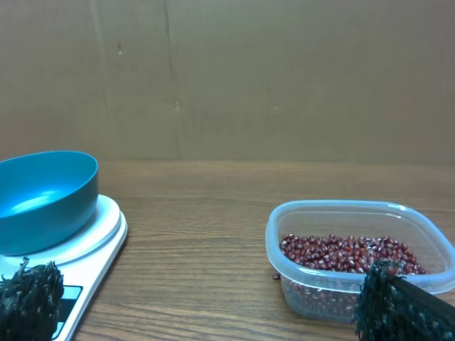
Measured left/right from the fingertips, the blue bowl at column 18, row 201 sits 10.6 inches to the left.
To be in line with the scale at column 84, row 247, the fingertips should slide 5.8 inches to the left.
Measured against the claw, the bean tub at column 359, row 256 lies right.
The approach depth from the fingertips to the scale at column 84, row 247 is about 8.1 inches.
